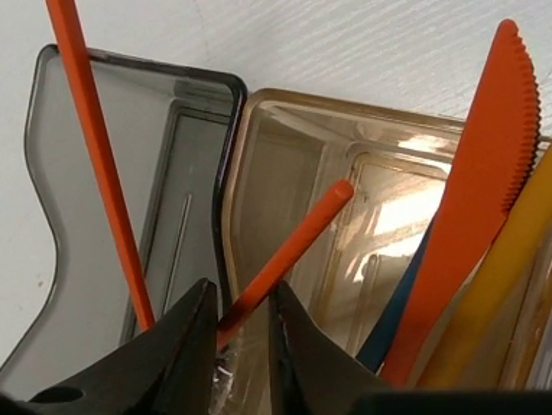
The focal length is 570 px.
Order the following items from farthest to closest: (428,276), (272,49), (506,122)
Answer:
(272,49), (428,276), (506,122)

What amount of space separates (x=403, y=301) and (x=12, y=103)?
0.232 m

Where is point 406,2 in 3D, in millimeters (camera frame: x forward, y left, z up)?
(192, -44, 68)

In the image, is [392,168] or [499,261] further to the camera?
[392,168]

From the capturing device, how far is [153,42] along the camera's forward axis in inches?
9.51

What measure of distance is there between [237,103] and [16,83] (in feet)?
0.601

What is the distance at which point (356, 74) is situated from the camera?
0.200 meters

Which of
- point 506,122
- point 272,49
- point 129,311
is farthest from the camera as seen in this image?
point 129,311

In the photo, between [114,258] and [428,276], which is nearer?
[428,276]

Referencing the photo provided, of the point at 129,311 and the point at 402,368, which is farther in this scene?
the point at 129,311

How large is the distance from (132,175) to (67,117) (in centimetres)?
4.4

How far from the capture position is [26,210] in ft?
0.909

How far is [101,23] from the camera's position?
10.07 inches

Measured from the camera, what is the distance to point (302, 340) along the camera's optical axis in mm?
100

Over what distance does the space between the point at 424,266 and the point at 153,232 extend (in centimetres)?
14.1

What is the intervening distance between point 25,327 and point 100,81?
0.145 meters

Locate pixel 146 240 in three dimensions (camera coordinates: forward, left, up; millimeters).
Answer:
(242, 56, -14)

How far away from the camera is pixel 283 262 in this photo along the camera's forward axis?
13.0 cm

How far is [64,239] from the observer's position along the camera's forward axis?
0.680 ft

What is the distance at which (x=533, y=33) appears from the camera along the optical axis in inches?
6.83

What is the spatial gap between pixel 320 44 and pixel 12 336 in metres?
0.207

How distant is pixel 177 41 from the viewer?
23.6 cm

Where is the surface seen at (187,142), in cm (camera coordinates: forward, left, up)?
(23.6, 3.7, 2.7)
